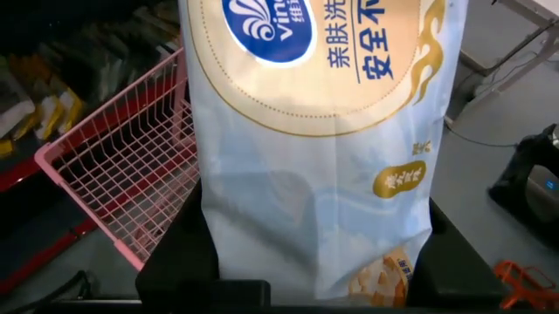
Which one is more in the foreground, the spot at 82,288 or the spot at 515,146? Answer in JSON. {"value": "spot at 82,288"}
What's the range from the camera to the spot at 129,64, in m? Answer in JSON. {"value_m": 0.841}
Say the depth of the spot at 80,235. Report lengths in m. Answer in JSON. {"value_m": 1.077}
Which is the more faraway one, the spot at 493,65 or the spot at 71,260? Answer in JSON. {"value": "spot at 493,65"}
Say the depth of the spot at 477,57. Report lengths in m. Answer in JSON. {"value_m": 2.016}
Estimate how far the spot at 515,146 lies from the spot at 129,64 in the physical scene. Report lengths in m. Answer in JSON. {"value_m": 2.014}
